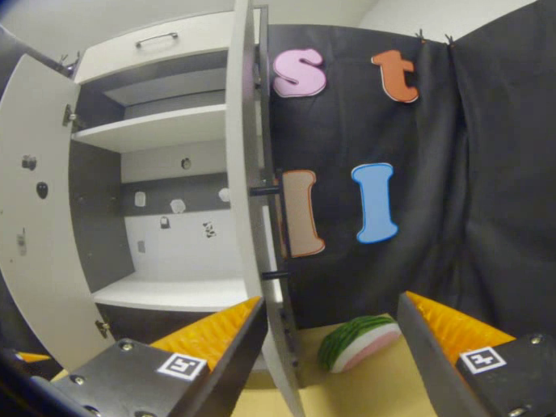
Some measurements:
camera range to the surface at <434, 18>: 96.3 cm
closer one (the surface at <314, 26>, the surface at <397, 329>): the surface at <397, 329>
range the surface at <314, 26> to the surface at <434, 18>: 91.4 cm
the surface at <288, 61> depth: 84.3 cm
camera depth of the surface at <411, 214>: 91.9 cm
